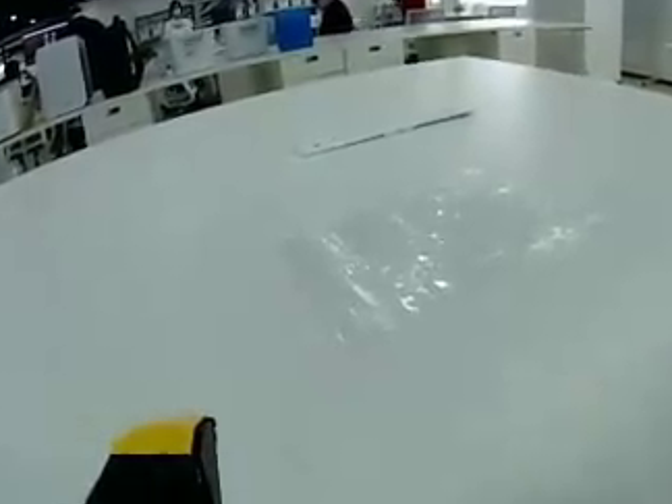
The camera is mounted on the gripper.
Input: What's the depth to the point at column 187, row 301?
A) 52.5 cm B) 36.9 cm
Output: B
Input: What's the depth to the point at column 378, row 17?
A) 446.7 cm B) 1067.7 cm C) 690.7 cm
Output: A
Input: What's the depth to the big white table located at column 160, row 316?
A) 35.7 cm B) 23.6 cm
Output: A
